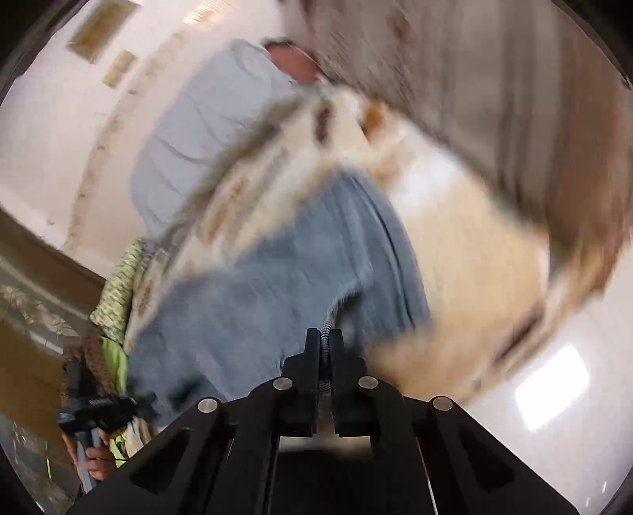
(1) Would you say the green patterned cloth at (119, 285) is behind the grey pillow at (206, 131), depth-wise, from the camera's view? Yes or no?
Solution: Yes.
(2) Under 7 centimetres from the camera, pixel (489, 323)? Yes or no?
Solution: No.
(3) please estimate depth for pixel (497, 310)
Roughly is fine. Spell it out.
Solution: Eleven centimetres.
(4) Along the viewing direction, how far away is pixel (470, 312)? Roughly is fine. Spell it out.
Solution: Twelve centimetres.
(5) What's the depth of pixel (446, 194) in this frame? Roughly is fine. Spell it out.
Solution: Fifteen centimetres.
